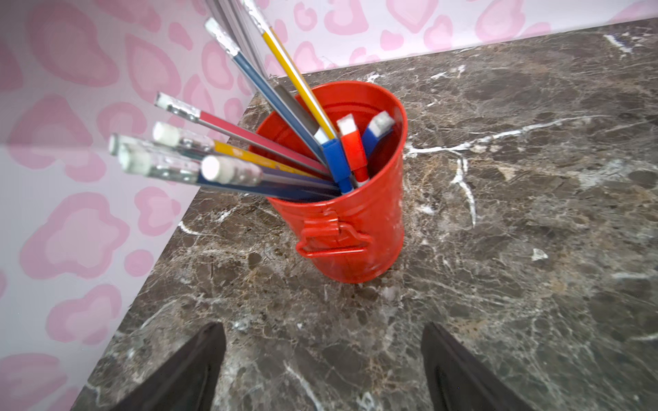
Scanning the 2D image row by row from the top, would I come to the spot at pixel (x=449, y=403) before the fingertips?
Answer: no
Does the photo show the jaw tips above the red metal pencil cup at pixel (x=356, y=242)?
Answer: no
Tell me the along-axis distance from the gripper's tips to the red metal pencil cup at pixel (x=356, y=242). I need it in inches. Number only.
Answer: 1.8
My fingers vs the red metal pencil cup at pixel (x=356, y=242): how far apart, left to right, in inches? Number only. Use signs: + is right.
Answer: +0.8
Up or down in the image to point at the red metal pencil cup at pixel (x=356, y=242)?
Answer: up
